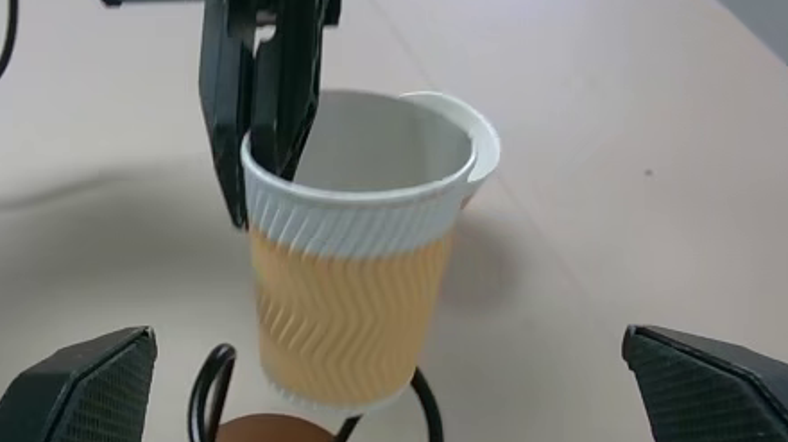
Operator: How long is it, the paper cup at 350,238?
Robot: 4.1 in
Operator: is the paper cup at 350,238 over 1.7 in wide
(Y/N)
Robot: Y
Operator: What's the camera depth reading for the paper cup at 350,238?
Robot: 7.3 in
